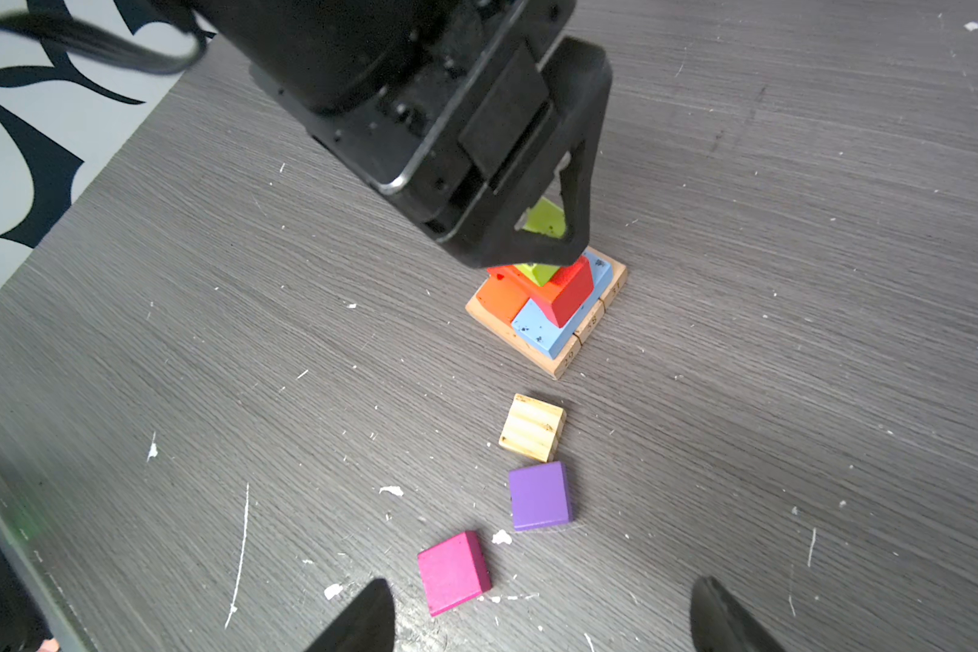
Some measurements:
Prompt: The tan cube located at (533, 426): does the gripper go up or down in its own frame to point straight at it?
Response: down

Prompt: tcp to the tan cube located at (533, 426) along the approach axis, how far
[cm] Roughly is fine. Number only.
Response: 13

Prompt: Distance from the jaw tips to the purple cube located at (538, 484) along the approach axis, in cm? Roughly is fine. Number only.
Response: 10

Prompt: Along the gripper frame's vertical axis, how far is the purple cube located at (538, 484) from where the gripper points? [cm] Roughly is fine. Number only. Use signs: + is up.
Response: -6

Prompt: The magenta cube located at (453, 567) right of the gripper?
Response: No.

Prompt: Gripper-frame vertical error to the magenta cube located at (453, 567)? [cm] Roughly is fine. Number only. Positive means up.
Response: -10

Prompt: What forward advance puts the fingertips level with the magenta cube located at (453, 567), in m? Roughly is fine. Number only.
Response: 0.08

